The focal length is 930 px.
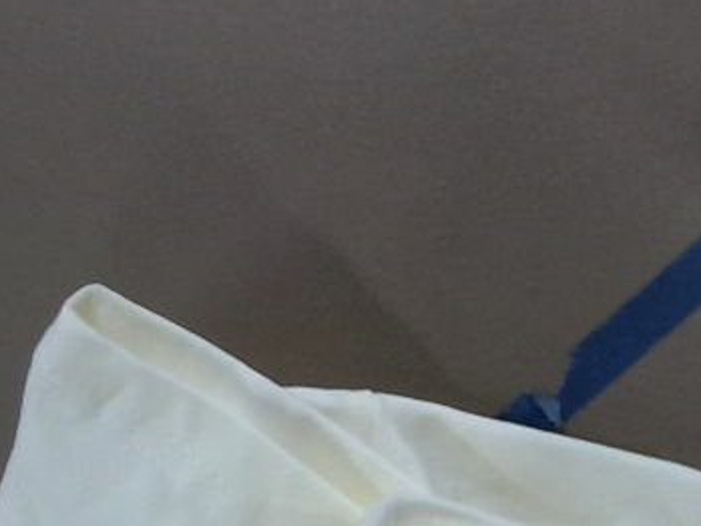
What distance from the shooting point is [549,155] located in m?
0.194

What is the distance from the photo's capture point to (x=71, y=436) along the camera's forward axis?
194 millimetres

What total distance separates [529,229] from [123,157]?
90mm

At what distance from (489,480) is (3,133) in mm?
133

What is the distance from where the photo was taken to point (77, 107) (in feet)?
0.685

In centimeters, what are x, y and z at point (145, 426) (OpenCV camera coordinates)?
(-4.2, 3.4, 19.0)

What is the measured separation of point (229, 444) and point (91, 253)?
0.188 feet

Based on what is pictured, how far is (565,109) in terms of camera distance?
0.193 metres

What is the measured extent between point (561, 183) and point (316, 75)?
0.056 m

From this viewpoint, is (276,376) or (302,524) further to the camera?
(276,376)

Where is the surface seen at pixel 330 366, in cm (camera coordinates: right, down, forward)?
(-0.4, 2.2, 20.1)

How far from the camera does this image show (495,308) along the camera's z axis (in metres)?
0.196

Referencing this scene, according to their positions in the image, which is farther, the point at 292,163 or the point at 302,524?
the point at 292,163

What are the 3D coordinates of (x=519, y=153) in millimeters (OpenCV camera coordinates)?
(34, -23, 195)

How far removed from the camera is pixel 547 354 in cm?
19.5

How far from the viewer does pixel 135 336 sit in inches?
7.48

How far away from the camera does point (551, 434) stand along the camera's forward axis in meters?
0.183

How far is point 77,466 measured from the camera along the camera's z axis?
19.4 centimetres

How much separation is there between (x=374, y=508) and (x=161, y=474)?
0.147ft

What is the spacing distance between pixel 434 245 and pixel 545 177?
0.026 metres

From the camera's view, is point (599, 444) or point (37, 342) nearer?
point (599, 444)
